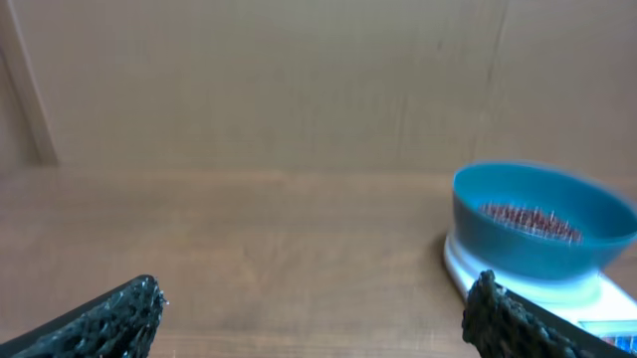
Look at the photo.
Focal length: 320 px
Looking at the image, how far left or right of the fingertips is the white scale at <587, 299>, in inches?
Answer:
Right 10.2 inches.
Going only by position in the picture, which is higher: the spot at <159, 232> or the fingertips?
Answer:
The spot at <159, 232>.
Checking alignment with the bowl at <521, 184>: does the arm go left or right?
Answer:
Right.
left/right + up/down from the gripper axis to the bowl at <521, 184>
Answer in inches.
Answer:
Right 9.9 inches, then down 4.3 inches.
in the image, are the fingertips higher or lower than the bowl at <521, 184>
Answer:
Lower.
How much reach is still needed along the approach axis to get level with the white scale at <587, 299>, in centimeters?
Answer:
Roughly 15.6 centimeters.
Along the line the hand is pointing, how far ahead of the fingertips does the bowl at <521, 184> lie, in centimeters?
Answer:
Roughly 28.7 centimeters.
